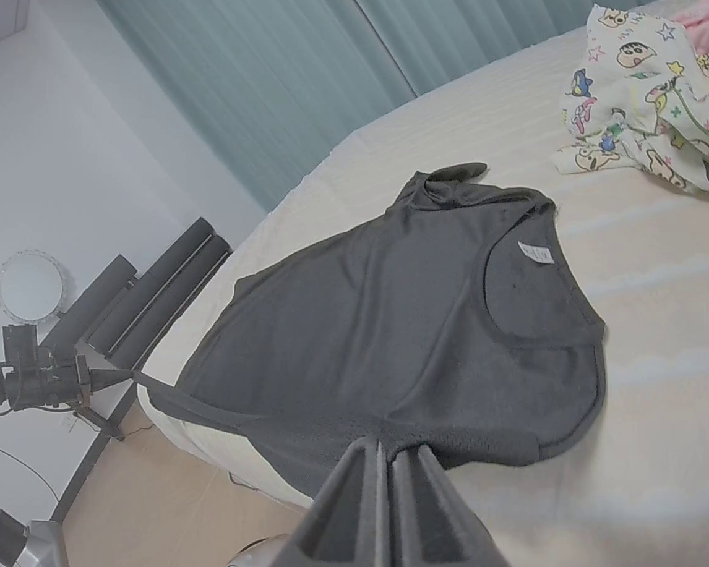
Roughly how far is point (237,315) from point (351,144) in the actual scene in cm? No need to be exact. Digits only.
96
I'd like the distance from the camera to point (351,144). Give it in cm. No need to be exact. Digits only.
126
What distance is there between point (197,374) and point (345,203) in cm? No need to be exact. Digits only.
45
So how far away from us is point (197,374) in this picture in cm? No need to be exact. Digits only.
47
